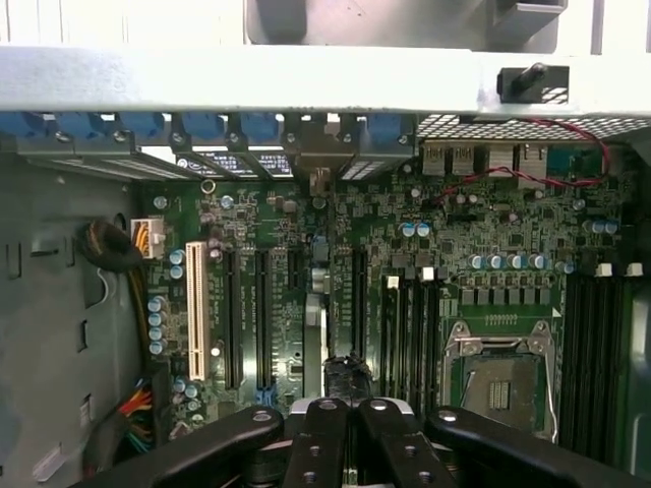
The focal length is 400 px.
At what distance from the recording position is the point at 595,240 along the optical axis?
0.864ft

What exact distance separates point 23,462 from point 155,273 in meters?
0.119

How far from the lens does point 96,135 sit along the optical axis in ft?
0.452

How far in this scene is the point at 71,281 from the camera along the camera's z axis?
0.189 metres

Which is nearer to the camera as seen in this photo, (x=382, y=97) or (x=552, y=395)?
(x=382, y=97)

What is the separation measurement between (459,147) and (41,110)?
0.675 feet

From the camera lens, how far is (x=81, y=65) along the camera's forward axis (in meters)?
0.101

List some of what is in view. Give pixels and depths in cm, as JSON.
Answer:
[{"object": "bare CPU socket", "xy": [498, 381], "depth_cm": 26.7}, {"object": "thin grey strip", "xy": [314, 340], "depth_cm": 19.3}, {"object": "pale bracket", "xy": [320, 158], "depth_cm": 15.3}, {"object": "blue latches", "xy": [202, 127], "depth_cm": 13.3}]

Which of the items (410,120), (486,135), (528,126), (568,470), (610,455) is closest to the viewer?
(568,470)

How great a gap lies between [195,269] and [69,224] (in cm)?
7.5

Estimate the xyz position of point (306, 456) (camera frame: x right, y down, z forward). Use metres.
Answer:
(-0.004, 0.042, 0.080)

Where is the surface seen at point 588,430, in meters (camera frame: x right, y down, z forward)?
(0.181, 0.125, 0.271)

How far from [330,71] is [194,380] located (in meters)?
0.219

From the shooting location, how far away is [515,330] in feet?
0.871

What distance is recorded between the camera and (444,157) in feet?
0.790

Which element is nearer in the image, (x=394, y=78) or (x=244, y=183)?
(x=394, y=78)

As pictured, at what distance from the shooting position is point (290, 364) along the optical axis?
26.2 centimetres

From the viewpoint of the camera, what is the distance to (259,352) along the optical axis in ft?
0.852
